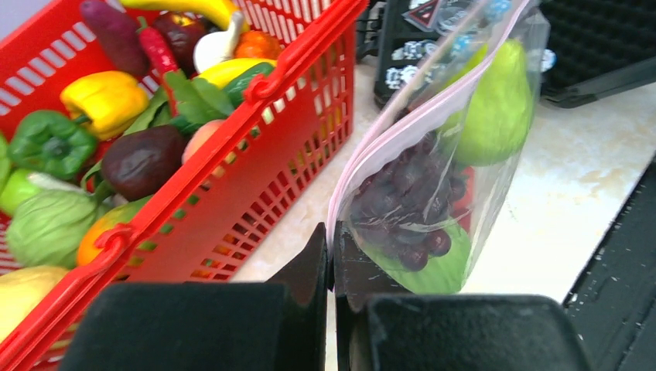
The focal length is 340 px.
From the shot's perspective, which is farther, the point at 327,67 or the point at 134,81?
the point at 134,81

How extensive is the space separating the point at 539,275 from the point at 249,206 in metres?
0.34

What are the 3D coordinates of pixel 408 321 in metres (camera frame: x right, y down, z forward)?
(0.007, 0.013, 0.032)

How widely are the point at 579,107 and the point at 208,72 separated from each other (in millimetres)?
452

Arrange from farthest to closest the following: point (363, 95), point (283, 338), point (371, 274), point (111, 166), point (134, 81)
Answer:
point (363, 95) > point (134, 81) > point (111, 166) > point (371, 274) > point (283, 338)

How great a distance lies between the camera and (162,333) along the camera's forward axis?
31mm

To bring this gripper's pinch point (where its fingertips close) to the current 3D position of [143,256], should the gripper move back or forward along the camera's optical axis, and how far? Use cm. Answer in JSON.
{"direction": "forward", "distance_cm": 11.1}

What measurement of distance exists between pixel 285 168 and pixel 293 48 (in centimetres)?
14.9

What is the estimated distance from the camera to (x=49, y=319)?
211 mm

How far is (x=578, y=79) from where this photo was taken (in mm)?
408

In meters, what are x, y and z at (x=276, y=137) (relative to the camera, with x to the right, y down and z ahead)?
(-0.055, -0.047, 0.325)

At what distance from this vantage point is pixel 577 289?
1.218 ft

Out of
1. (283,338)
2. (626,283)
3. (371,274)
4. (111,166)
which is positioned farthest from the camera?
(626,283)

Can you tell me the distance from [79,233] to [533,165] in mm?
524

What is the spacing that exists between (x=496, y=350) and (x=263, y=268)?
1.446 feet

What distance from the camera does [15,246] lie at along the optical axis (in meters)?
0.30

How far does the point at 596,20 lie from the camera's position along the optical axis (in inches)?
16.65

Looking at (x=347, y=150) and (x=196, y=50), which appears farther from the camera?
(x=347, y=150)

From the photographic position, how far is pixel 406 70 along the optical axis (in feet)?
1.54

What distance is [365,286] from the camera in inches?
3.20

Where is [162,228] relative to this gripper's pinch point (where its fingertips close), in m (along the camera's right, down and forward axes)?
(-0.137, 0.015, 0.118)

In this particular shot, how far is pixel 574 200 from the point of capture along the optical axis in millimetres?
411

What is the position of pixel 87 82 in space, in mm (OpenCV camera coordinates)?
(-288, -121, 388)

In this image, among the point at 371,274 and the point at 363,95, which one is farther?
the point at 363,95

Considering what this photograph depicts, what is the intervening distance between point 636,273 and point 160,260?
1.608ft

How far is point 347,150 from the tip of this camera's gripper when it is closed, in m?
0.35

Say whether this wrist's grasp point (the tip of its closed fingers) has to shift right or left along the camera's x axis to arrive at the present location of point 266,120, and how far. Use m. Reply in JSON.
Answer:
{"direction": "left", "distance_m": 0.060}
